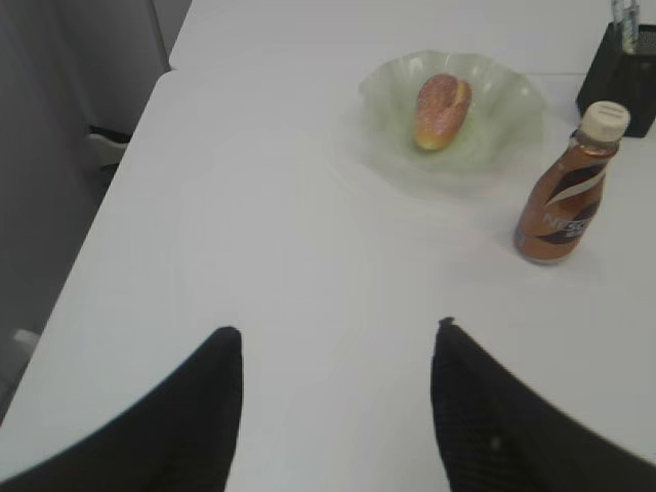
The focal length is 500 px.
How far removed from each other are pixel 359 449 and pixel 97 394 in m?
0.22

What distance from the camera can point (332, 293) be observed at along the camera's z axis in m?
0.47

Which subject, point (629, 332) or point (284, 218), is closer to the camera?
point (629, 332)

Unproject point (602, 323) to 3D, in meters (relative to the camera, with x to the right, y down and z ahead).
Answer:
(0.246, 0.084, 0.457)

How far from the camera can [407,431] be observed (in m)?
0.40

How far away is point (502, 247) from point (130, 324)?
0.36 metres

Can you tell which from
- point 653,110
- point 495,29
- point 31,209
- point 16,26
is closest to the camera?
point 653,110

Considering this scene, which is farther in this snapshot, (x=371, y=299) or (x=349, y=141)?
(x=349, y=141)

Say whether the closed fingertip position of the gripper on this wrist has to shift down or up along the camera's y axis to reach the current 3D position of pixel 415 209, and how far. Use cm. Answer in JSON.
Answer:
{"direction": "up", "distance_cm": 5.4}

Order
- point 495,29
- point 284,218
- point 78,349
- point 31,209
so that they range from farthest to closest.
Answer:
point 31,209
point 495,29
point 284,218
point 78,349

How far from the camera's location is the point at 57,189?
3.987 ft

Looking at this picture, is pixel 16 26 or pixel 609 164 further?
pixel 16 26

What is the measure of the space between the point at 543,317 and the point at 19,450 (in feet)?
1.46

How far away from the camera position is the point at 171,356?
437mm

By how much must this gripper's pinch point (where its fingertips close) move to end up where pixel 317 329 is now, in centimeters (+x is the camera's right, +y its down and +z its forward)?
(-1.2, 5.7, 32.9)

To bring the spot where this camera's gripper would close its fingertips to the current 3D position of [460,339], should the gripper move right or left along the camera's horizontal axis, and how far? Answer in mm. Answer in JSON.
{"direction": "right", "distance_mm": 27}

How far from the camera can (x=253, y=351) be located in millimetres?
438

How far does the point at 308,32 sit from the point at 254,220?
1.244 ft

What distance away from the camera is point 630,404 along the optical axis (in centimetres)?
41.0

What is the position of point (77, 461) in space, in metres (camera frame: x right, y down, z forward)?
(-0.033, 0.031, 0.067)

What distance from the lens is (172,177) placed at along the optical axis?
574 millimetres

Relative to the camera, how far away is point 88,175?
1368 mm

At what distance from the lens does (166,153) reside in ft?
1.97

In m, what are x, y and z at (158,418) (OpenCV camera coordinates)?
(-0.027, 0.029, 0.079)

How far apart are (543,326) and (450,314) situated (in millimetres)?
82

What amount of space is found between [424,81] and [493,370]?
57.1 cm

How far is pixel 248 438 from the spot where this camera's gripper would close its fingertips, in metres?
0.31
